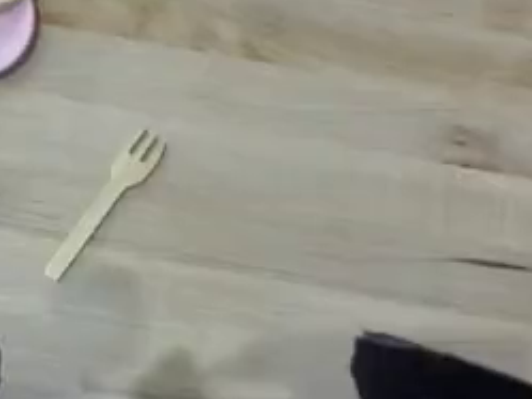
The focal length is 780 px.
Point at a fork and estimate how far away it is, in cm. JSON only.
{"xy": [135, 161], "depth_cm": 49.0}
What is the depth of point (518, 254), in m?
0.486
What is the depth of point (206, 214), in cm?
49.2
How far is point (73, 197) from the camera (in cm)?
49.5
